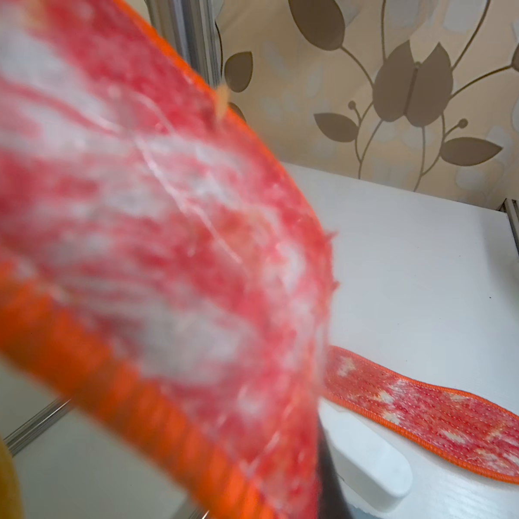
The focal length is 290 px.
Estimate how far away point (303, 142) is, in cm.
74.0
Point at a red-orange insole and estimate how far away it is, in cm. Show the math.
Position in the image: (467, 429)
Opposite edges: (428, 449), (455, 390)
Span in the image = √((455 - 428)² + (449 - 390)²) = 65 px
True span ≈ 6.9 cm
Depth = focal length · true span / span in the image = 290 · 6.9 / 65 = 30.8 cm
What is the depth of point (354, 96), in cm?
63.6
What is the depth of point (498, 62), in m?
0.517
